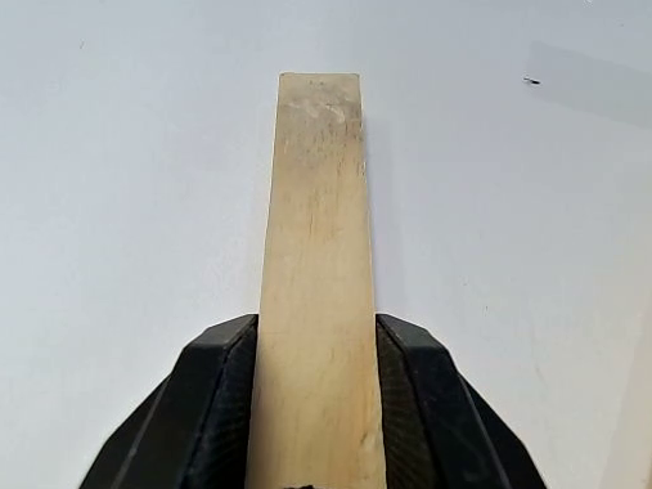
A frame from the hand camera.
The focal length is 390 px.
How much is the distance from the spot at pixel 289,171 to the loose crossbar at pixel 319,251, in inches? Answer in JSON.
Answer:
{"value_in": 1.1}
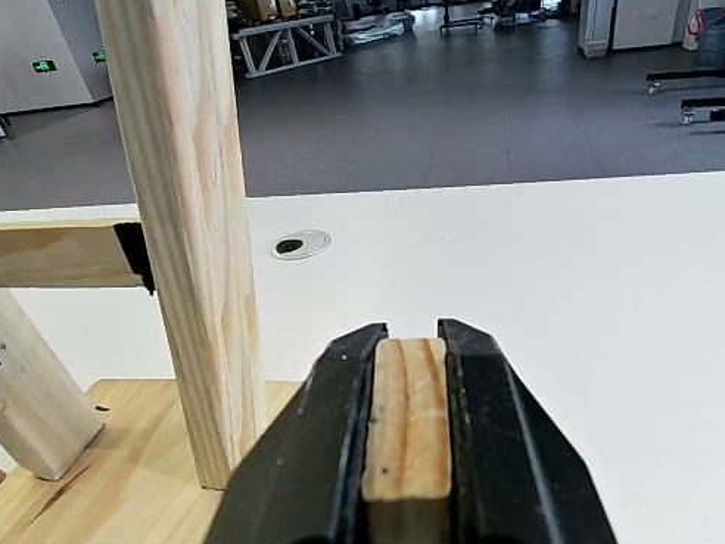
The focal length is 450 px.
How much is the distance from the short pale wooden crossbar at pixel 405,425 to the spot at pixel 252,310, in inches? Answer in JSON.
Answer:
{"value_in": 5.1}
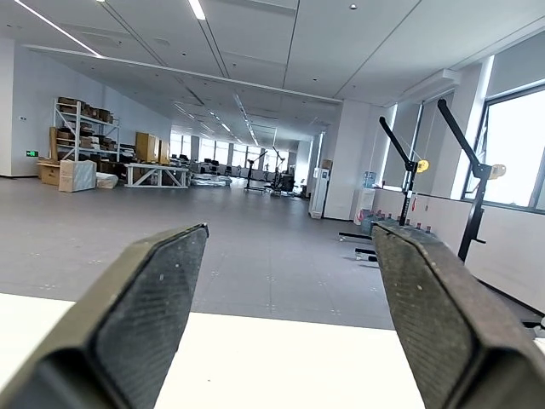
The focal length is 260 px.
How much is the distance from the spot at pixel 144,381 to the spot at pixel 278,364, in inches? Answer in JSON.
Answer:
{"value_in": 12.2}
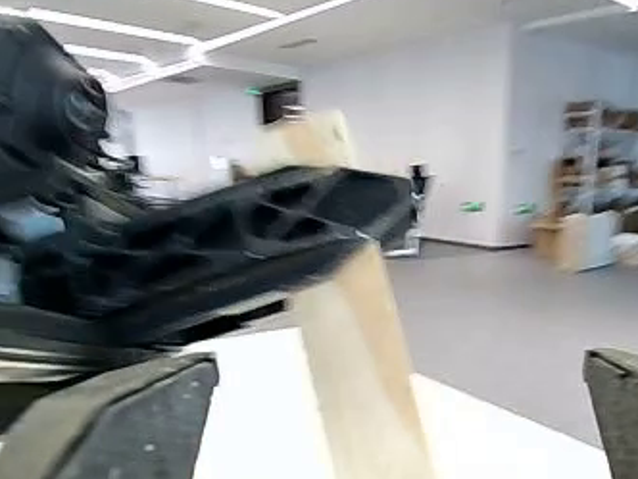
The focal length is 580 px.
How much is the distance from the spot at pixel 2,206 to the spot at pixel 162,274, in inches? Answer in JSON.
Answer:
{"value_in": 1.9}
